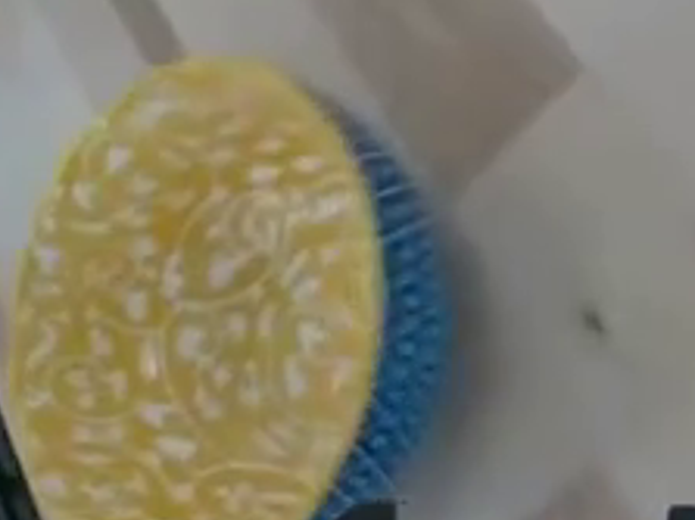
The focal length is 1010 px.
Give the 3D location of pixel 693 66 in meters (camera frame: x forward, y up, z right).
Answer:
(0.219, 0.042, 0.075)

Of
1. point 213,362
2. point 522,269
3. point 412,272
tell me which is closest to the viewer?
point 412,272

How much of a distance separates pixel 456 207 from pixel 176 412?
0.09 meters

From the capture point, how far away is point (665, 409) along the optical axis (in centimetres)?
21.0

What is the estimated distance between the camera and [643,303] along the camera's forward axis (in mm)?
218

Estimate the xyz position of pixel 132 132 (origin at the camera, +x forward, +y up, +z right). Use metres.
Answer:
(0.253, 0.030, -0.050)

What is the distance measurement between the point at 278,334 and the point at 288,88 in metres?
0.07

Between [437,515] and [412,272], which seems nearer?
[412,272]

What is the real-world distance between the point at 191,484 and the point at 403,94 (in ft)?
0.38

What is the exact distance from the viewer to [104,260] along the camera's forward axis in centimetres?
26.8

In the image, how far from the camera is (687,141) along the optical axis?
217mm

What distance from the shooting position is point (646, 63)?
0.23m

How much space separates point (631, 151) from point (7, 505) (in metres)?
0.25

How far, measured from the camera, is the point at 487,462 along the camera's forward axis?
0.784 ft

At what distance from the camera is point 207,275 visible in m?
0.27

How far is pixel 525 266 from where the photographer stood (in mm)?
240

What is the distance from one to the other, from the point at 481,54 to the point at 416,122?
0.03 metres

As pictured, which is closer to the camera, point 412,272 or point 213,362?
point 412,272

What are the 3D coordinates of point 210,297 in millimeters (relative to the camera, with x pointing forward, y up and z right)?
(270, -10, -35)

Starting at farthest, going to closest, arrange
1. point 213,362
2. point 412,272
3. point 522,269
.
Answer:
point 213,362 → point 522,269 → point 412,272

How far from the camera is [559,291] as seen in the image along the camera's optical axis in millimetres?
233
